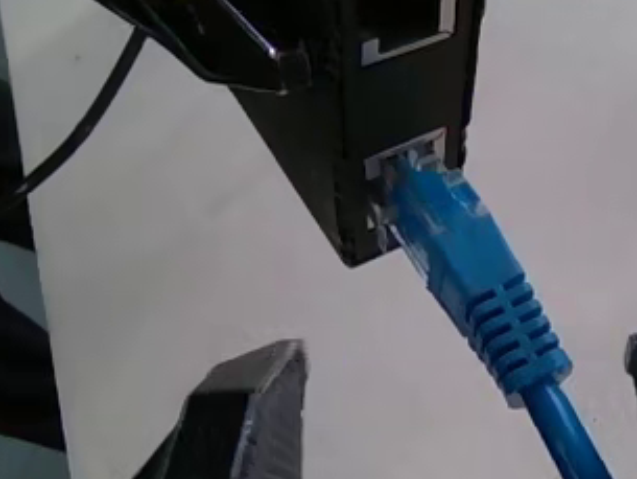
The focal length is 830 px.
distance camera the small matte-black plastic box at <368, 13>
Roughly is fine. approximately 9 cm
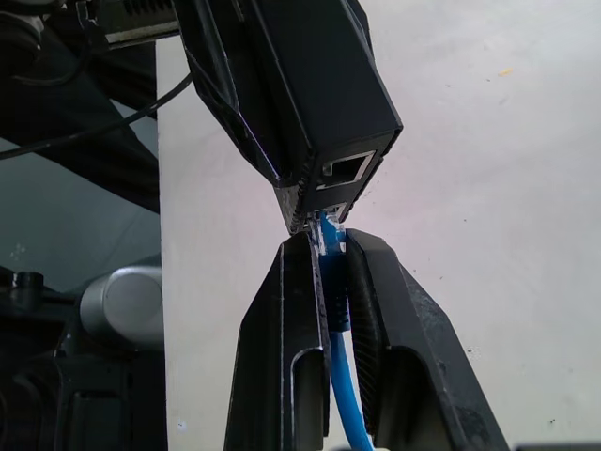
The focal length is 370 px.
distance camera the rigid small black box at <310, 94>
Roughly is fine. approximately 7 cm
